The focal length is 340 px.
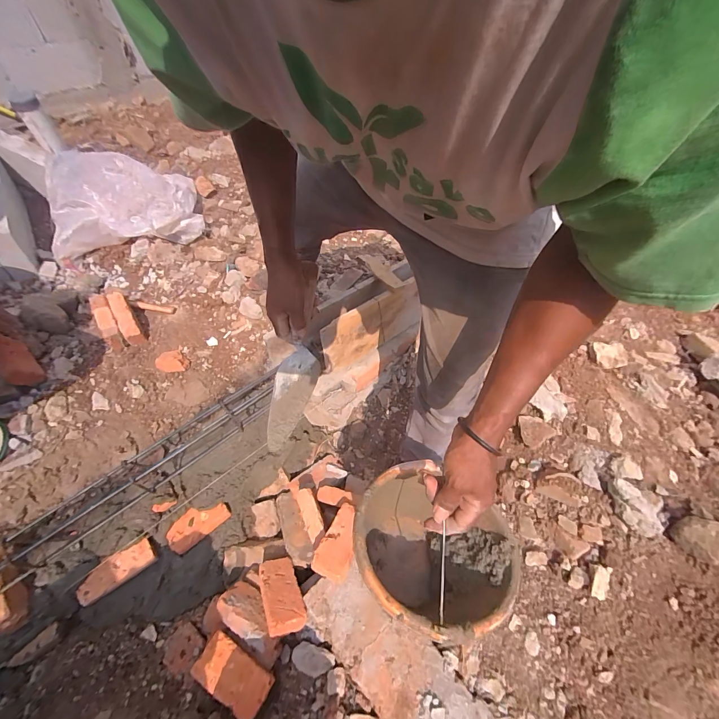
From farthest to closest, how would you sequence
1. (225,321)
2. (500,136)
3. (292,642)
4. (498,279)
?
1. (225,321)
2. (292,642)
3. (498,279)
4. (500,136)

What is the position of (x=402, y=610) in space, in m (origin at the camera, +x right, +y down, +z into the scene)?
(0.057, 0.333, 0.448)

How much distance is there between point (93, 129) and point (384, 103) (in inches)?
78.91

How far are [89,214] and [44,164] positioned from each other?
248mm

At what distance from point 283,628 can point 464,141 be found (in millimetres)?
873

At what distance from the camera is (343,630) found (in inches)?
27.17

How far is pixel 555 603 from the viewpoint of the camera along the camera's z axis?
0.70 meters

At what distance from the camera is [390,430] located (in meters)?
1.02

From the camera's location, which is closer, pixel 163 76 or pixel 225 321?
pixel 163 76

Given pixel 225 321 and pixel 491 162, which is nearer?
pixel 491 162

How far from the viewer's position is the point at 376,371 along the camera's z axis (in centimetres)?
105.8

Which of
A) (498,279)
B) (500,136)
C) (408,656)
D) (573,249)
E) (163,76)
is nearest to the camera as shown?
(500,136)

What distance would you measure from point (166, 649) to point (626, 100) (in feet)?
3.62

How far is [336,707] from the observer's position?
648 mm

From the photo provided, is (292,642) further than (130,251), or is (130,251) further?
(130,251)

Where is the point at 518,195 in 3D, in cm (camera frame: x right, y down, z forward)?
(10.4, -10.8, 22.2)

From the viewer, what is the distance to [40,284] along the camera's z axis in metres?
1.07

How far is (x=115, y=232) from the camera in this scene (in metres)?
1.20

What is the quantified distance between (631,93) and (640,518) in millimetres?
807

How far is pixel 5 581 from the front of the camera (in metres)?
0.67

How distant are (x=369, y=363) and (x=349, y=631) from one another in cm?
64.1

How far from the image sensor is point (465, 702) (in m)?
0.64

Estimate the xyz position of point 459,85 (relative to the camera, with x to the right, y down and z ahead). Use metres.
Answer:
(0.054, -0.147, 0.181)
